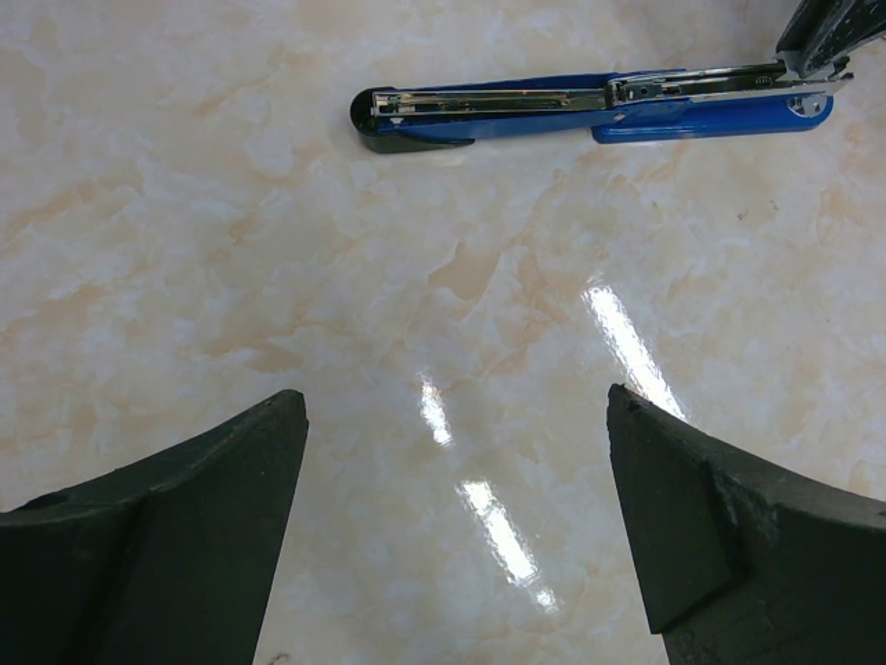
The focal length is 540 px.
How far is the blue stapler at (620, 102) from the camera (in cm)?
28.6
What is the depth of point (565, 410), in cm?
29.6
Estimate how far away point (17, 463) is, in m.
0.27
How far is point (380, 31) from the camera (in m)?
0.31
